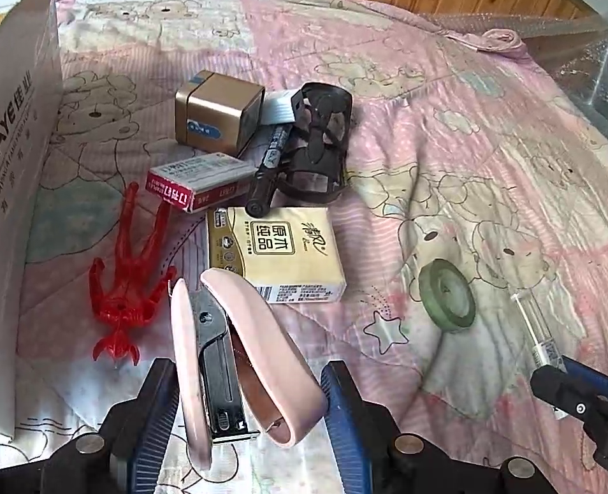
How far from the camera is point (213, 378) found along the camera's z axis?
0.360 feet

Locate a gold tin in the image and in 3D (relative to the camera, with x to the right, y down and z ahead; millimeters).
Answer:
(218, 110), at (-56, -94, 253)

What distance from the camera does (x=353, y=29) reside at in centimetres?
53.1

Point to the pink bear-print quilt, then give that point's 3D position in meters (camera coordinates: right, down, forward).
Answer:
(473, 123), at (0.210, -0.151, 0.432)

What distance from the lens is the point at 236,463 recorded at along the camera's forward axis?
0.164m

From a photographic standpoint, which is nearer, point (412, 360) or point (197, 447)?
point (197, 447)

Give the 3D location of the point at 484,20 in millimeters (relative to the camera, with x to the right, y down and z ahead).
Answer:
(380, -457, 639)

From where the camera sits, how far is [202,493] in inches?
5.93

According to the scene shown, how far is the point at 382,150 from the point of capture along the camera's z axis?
0.330 metres

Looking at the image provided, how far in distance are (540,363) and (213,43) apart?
43.7cm

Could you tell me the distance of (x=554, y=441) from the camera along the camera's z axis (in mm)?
208

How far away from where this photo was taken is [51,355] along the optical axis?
168 mm

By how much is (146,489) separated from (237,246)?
149mm

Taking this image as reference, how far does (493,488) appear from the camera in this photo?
0.219 ft

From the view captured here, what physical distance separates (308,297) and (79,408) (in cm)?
13.8

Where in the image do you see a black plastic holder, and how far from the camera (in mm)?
[317,142], 283 mm

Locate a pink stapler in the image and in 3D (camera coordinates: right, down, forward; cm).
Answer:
(243, 365), at (-1.8, 3.7, 11.7)

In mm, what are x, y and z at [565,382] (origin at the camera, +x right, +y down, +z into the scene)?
(144, 69, 168)

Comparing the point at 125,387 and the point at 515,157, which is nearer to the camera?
the point at 125,387

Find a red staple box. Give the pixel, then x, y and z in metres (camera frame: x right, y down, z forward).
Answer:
(199, 183), at (-0.058, -0.036, 0.213)

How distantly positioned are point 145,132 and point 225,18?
278 millimetres

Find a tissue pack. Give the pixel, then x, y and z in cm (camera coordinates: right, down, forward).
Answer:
(275, 250), at (-1.5, 0.2, 21.4)

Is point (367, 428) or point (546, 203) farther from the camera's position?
point (546, 203)
